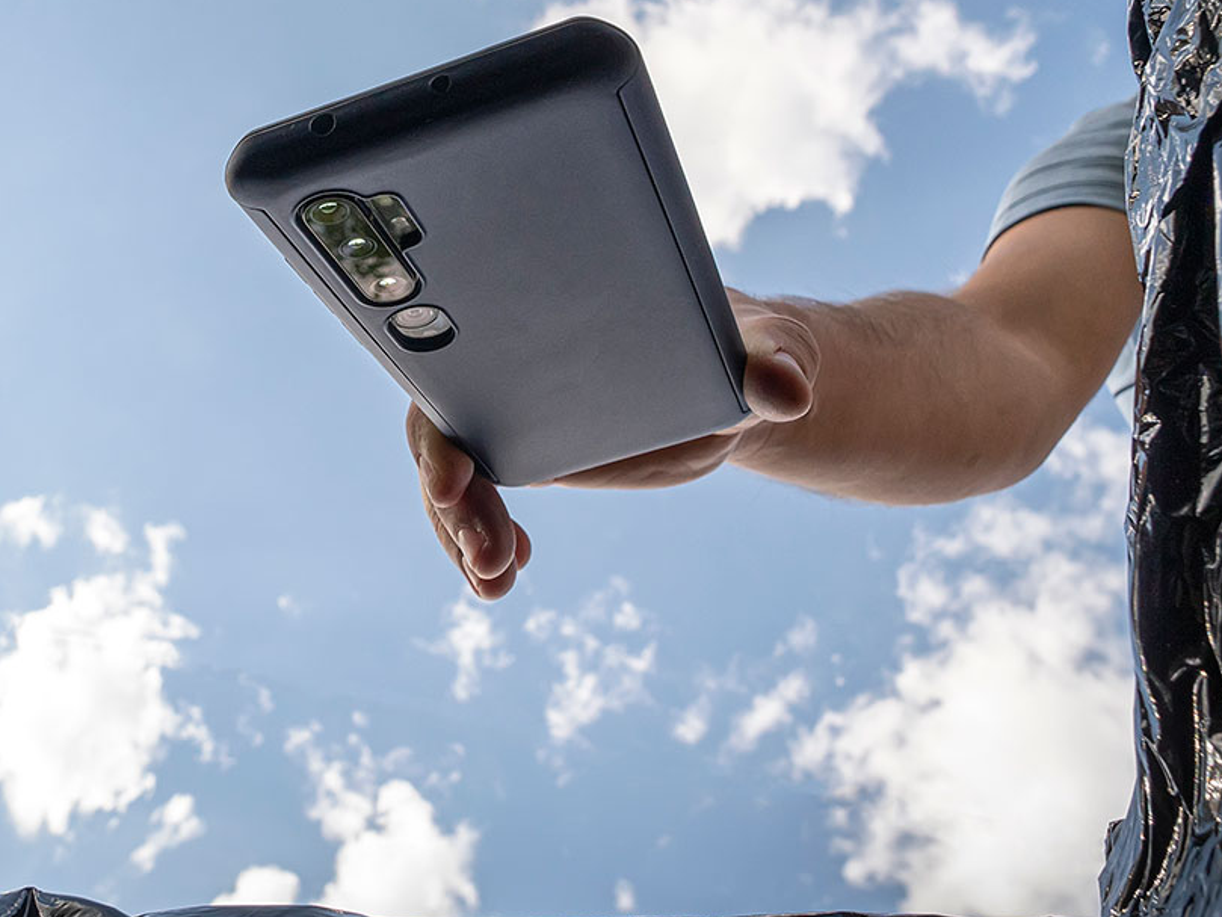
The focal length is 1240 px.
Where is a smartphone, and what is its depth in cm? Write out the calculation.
Position in the image: (511, 250)
Opposite edges: (311, 109), (742, 417)
Size in pixels = √((742 − 311)² + (417 − 109)²) = 530 px
Real size ≈ 12.5 cm
Distance from the camera = focal length × real size / size in pixels = 1240 × 12.5 / 530 = 29.2 cm
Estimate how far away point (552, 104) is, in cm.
25.8
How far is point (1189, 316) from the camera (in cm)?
23.8
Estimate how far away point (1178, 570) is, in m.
0.234
